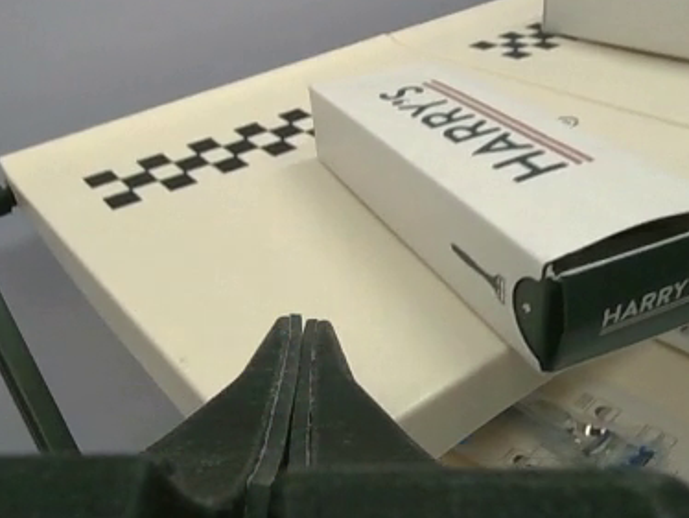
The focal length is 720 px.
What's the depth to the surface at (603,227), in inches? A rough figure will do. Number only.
7

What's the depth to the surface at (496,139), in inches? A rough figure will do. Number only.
9

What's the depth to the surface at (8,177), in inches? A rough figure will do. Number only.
12

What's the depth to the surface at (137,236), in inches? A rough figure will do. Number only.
10

